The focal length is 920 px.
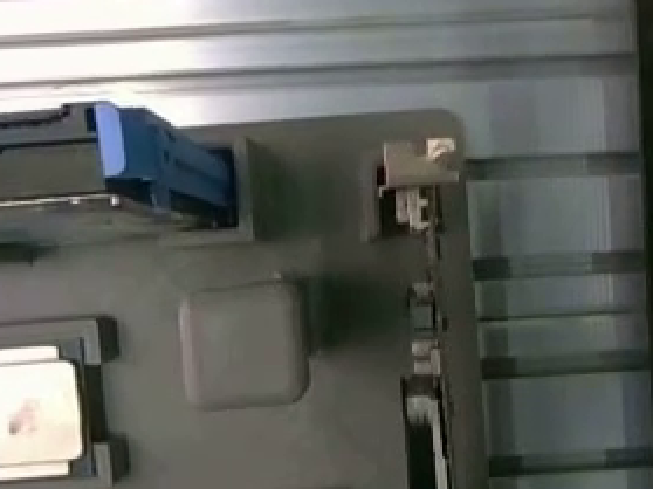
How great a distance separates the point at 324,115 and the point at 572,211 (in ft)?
0.35

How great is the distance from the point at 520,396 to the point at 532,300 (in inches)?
1.53

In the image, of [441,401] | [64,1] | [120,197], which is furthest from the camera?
[64,1]

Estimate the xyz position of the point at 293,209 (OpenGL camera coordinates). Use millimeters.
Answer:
(-12, 13, -365)

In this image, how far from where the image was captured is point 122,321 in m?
0.37

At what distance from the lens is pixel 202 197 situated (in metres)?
0.30

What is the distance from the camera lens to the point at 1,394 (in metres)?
0.36

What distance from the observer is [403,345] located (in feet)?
1.19

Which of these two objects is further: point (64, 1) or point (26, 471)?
point (64, 1)

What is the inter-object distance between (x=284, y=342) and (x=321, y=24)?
0.18 metres

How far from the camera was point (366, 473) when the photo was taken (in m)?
0.36

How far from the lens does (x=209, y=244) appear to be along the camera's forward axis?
0.37 meters

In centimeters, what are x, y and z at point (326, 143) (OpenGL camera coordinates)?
(0.1, 3.9, -36.5)

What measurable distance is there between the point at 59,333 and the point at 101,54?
11.1 centimetres

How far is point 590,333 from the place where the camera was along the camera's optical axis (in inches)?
14.20

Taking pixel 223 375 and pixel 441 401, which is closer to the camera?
pixel 223 375

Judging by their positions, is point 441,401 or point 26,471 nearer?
point 441,401

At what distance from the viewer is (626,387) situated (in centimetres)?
35.9

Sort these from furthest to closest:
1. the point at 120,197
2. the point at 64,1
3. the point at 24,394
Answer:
the point at 64,1
the point at 24,394
the point at 120,197

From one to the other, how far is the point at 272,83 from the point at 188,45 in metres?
0.04

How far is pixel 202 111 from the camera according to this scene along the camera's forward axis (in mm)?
376

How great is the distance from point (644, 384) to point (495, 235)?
86 millimetres

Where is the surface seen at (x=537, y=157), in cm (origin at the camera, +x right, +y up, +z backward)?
(8.4, 3.5, -36.3)
